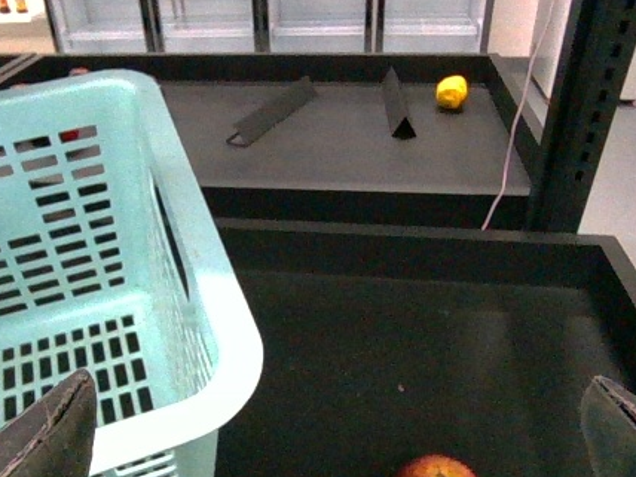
Prompt: Distance of the black post located at (586,63) from the lens (cm)? Just the number.
Response: 69.0

Prompt: Camera-to-yellow fruit located at (450,91) range (cm)? Just the number.
Response: 131.0

Prompt: Does the surface at (238,387) lie beyond 12 cm of the camera? Yes or no?
Response: Yes

Prompt: What's the camera depth reading for the surface at (602,268) (cm)? Just the number.
Response: 74.5

